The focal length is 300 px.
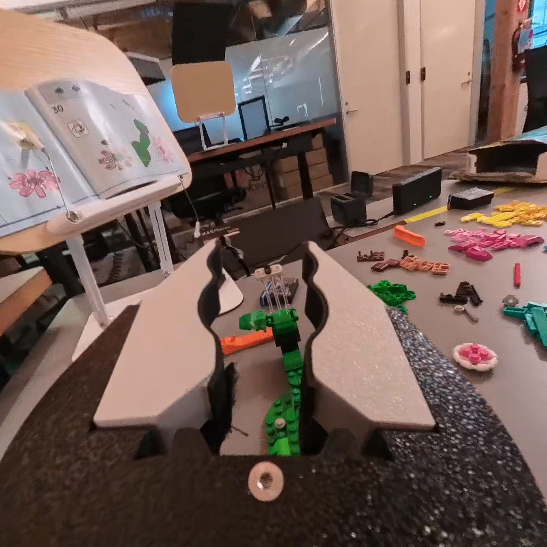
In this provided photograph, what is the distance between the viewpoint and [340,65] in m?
3.675

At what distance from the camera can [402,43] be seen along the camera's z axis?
3.895m

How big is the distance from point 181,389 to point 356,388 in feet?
0.132

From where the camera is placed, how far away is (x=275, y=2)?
335.6 centimetres

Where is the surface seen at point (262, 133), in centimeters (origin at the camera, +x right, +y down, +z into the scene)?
(-9.9, -112.1, 240.0)

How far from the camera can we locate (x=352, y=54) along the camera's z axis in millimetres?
3774

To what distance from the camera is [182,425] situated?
66 millimetres

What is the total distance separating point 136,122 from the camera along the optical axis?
415 millimetres

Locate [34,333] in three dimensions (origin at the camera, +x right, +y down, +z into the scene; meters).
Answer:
(-0.415, 0.104, 0.500)

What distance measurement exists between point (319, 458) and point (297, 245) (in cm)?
55.0

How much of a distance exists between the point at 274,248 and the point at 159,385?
526 mm

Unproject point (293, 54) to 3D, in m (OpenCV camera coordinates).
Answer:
(0.225, -2.613, 3.590)

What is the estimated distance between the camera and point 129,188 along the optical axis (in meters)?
0.351

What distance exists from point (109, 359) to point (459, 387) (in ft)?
0.279

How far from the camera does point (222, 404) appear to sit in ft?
0.778

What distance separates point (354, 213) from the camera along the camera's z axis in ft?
1.905

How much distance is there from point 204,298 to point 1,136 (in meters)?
0.312

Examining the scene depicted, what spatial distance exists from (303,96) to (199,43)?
9.332 ft
